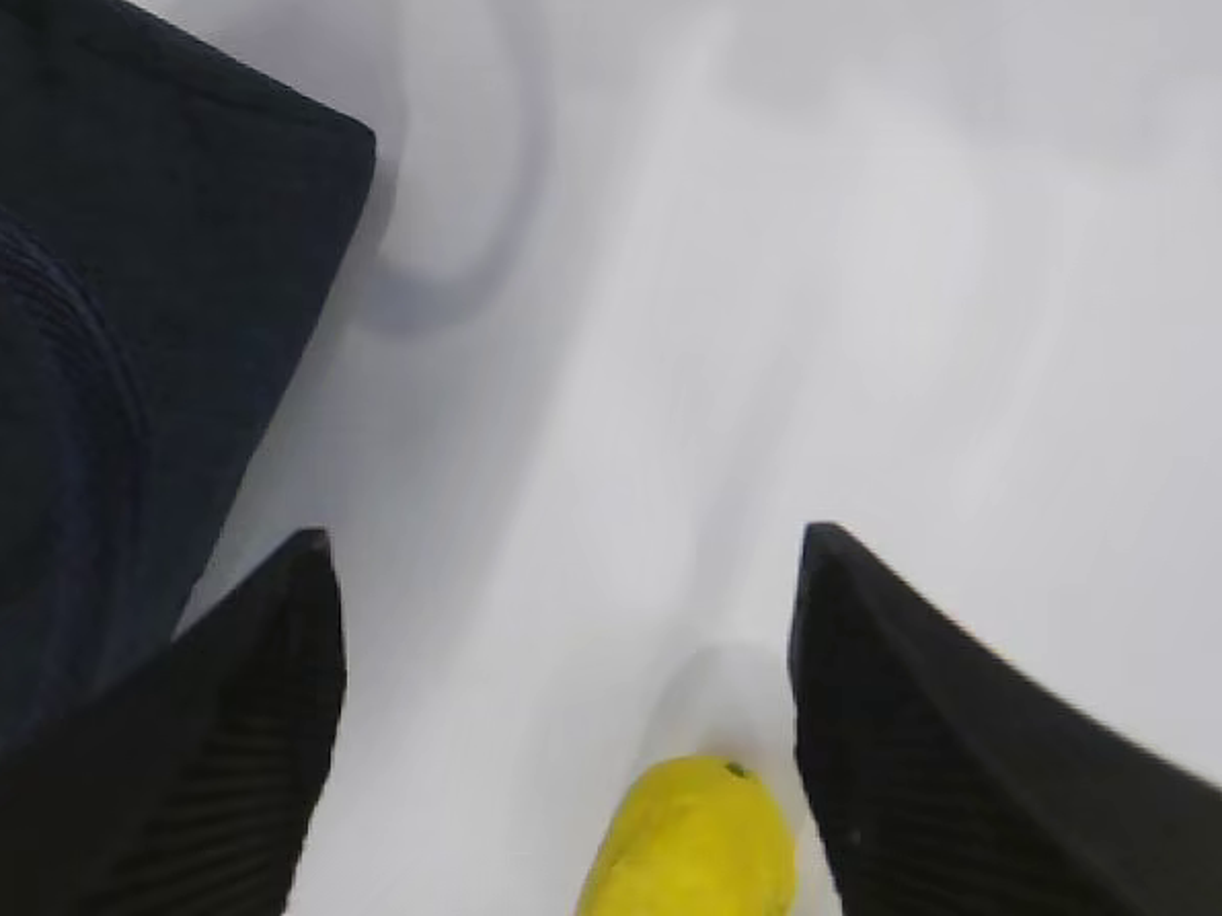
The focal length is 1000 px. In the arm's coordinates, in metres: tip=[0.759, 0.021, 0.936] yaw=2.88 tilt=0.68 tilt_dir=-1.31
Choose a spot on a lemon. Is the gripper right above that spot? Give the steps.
Lemon: pixel (699, 843)
Where the gripper would land: (769, 563)
Error right in the image ≈ -0.011 m
Error up in the image ≈ -0.057 m
Image right, in the arm's axes = (cos(yaw), sin(yaw)) = (cos(2.88), sin(2.88)) = (-0.966, 0.259)
Image up, in the arm's axes = (-sin(yaw), cos(yaw)) = (-0.259, -0.966)
Move = error right × image right + error up × image up = -0.011 × (-0.966, 0.259) + (-0.057) × (-0.259, -0.966) = (0.025, 0.052) m
New position = tip + move = (0.759, 0.021) + (0.025, 0.052) = (0.784, 0.073) m
Length of the move = √(0.025² + 0.052²) = 0.058 m
Lined up (within 0.02 m)? 0.058 ≥ 0.02, so no
